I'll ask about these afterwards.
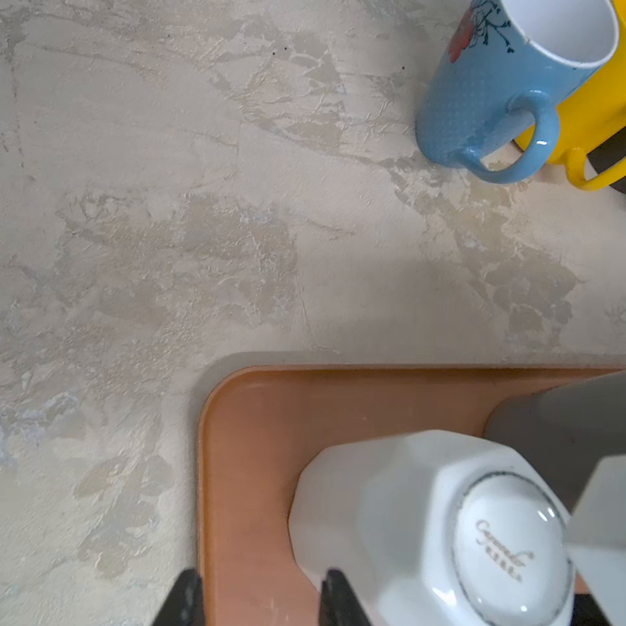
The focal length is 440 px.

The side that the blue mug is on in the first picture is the right.
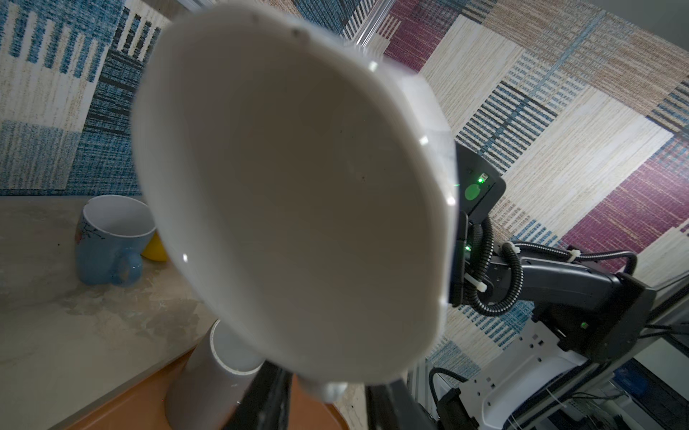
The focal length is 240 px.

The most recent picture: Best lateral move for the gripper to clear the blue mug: right.
